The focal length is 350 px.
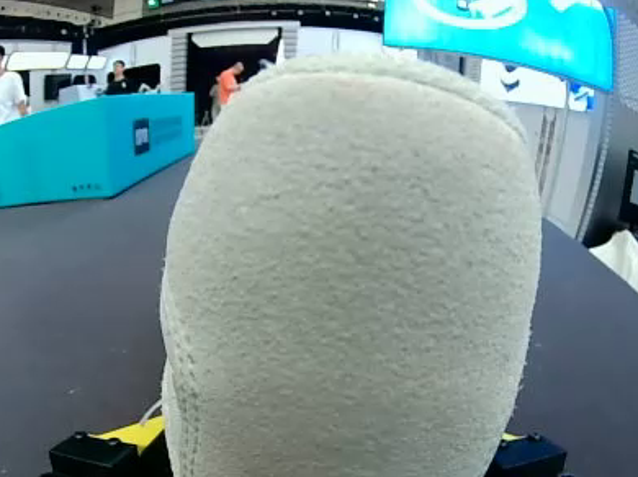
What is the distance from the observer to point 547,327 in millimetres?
200

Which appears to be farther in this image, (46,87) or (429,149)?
(46,87)

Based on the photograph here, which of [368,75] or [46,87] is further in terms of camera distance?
[46,87]

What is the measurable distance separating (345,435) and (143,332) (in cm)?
16.1

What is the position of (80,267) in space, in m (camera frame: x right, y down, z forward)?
(-0.191, 0.016, 0.230)

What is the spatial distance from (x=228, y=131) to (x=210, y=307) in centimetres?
2.6

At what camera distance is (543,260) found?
0.315 meters

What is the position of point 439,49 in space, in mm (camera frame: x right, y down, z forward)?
(520, -844, 1293)

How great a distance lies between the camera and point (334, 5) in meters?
4.606

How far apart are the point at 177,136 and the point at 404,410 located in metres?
0.682

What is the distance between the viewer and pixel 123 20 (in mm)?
4322

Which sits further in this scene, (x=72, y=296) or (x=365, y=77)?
(x=72, y=296)

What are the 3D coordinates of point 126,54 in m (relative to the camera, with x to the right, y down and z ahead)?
(-3.118, -3.221, 4.562)

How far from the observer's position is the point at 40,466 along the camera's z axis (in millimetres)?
80

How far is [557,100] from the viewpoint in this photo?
9.031 ft

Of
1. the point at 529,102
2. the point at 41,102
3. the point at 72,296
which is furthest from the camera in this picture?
the point at 41,102

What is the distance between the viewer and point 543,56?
104.9cm

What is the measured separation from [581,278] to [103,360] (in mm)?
412

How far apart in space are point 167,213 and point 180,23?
5811 millimetres

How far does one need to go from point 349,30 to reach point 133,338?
5731mm

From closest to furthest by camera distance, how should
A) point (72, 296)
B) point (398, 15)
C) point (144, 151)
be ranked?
point (72, 296), point (144, 151), point (398, 15)

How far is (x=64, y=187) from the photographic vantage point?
0.390 meters

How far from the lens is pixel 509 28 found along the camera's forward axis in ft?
3.582
